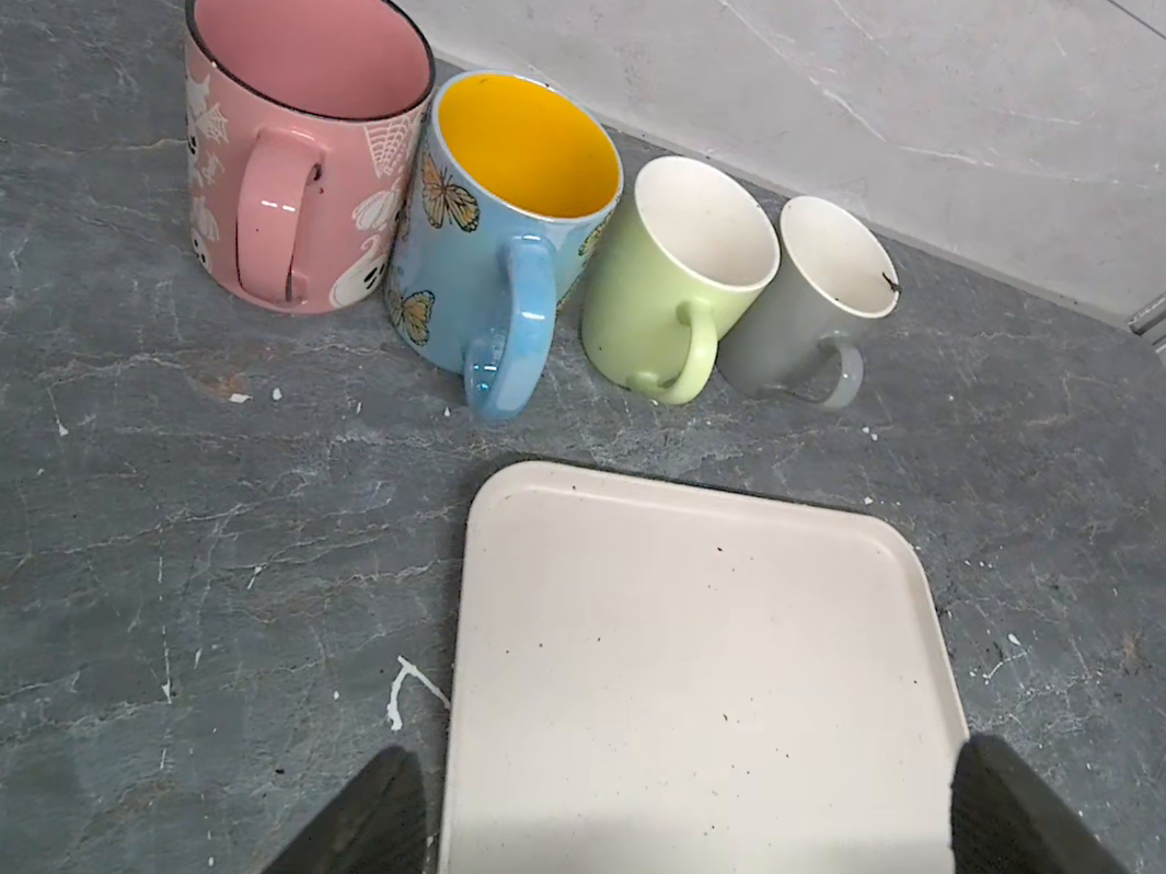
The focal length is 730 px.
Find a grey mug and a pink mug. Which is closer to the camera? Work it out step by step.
Grey mug: pixel (828, 295), depth ≈ 41.8 cm
Pink mug: pixel (310, 58), depth ≈ 31.8 cm
Depths: 31.8 < 41.8
Closer: pink mug
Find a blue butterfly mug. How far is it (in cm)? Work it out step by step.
Position in the image: (499, 277)
Edge pixels: (431, 362), (551, 90)
Span in pixels = sqrt((551 - 431)^2 + (362 - 90)^2) = 297 px
Actual span ≈ 13.3 cm
Depth = focal length * actual span / span in pixels = 730 * 13.3 / 297 = 32.7 cm
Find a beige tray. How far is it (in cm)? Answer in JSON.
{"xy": [711, 711], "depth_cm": 34.0}
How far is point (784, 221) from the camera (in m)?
0.406
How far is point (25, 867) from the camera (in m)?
0.215
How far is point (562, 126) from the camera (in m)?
0.348
